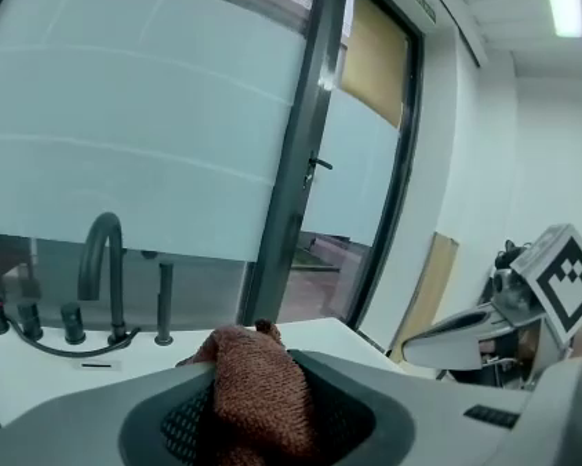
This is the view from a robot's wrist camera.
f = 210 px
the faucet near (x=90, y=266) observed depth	164 millimetres
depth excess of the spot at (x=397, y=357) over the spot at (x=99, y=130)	797 millimetres
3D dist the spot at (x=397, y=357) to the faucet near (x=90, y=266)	1813 millimetres
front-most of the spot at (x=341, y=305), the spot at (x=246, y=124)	The spot at (x=246, y=124)
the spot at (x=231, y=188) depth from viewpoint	879 millimetres
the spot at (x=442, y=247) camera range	1324 millimetres
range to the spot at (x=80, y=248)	583 millimetres
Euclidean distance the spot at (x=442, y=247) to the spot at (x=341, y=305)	833 millimetres
